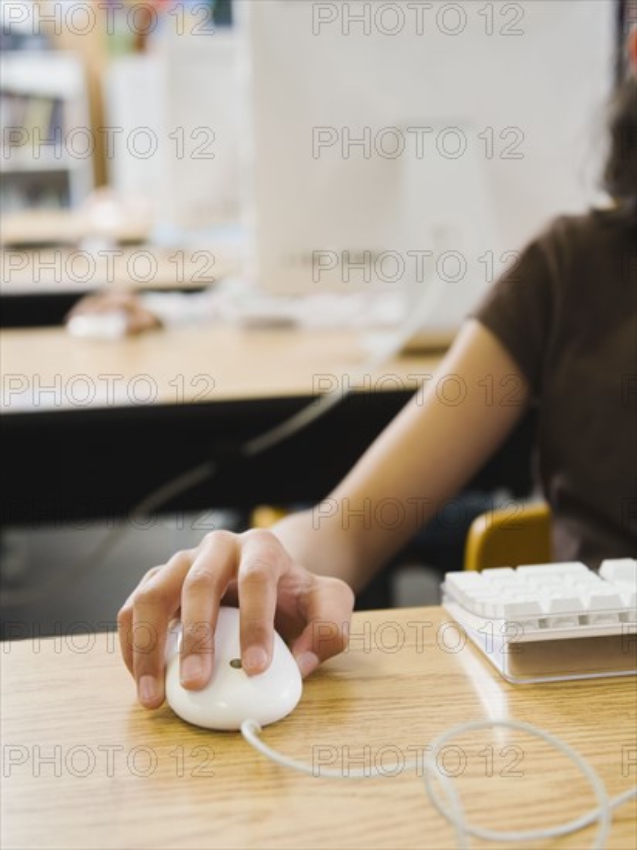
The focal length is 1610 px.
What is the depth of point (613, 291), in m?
1.074
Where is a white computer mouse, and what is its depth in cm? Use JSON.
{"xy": [234, 682], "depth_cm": 73.6}
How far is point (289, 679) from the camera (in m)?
0.745
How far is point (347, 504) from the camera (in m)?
1.038
